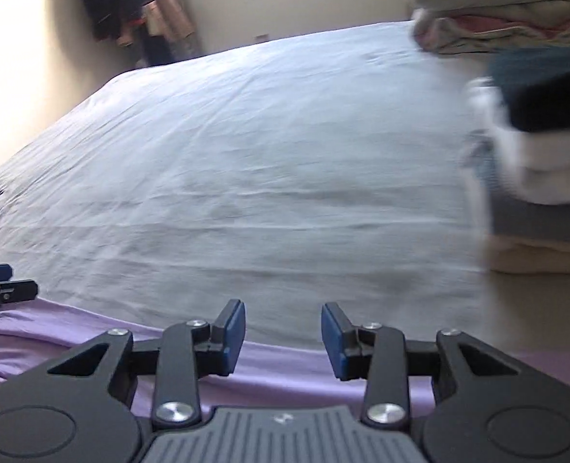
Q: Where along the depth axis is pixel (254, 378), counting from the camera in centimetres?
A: Relative to the camera, pixel (254, 378) sits at a depth of 23.1 cm.
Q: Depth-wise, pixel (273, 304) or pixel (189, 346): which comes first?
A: Comparing pixel (273, 304) and pixel (189, 346), the smaller distance from the camera belongs to pixel (189, 346).
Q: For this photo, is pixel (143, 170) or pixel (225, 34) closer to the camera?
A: In the comparison between pixel (143, 170) and pixel (225, 34), the closer to the camera is pixel (143, 170).
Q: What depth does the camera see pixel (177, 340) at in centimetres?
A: The distance from the camera to pixel (177, 340) is 8.6 cm.
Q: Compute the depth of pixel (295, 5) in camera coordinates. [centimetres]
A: Seen from the camera, pixel (295, 5) lies at a depth of 201.2 cm.
